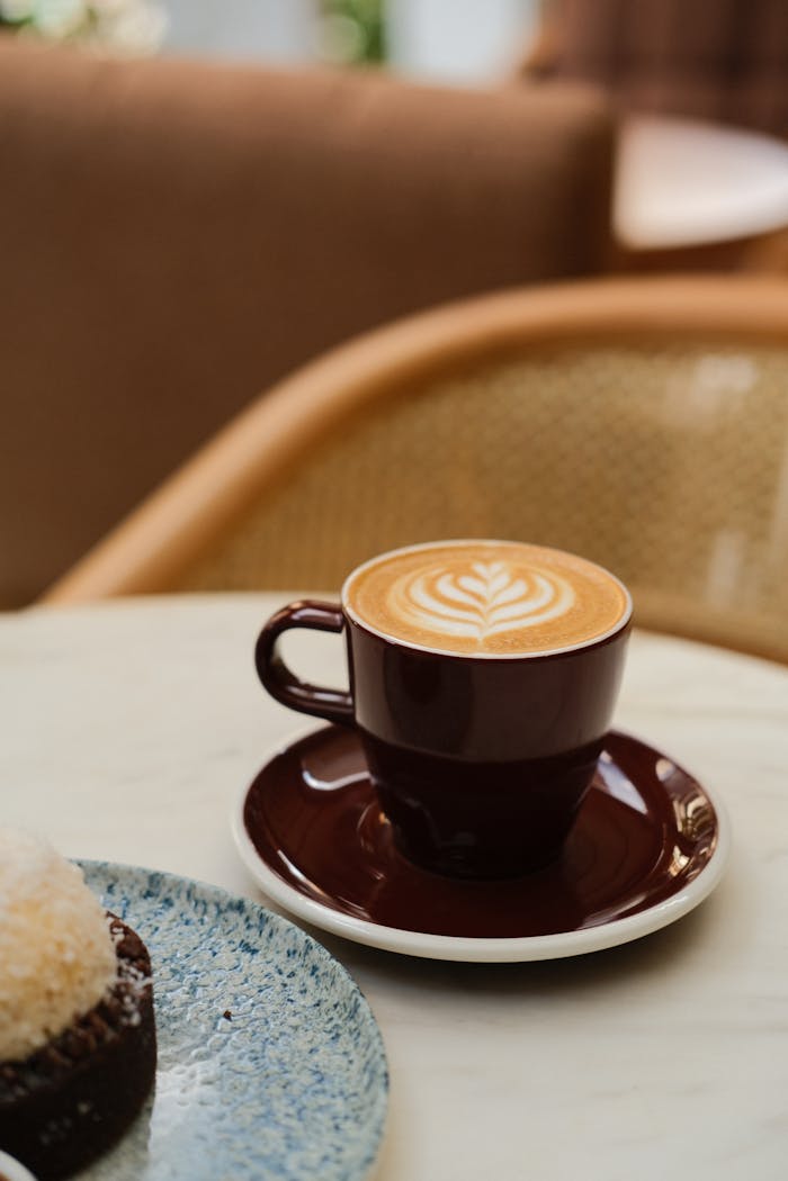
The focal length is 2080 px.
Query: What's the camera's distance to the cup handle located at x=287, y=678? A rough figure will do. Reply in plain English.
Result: 26 inches from the camera.
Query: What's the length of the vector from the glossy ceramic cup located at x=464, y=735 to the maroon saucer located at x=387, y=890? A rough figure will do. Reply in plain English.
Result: Roughly 2 inches.
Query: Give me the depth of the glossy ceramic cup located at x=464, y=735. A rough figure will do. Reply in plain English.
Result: Around 24 inches.
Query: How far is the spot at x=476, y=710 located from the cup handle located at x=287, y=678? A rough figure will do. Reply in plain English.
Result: They're about 3 inches apart.
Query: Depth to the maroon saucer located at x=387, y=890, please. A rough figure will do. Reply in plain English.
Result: I'd estimate 24 inches.
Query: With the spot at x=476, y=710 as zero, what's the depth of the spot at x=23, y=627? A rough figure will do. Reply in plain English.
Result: The spot at x=23, y=627 is farther by 8 inches.
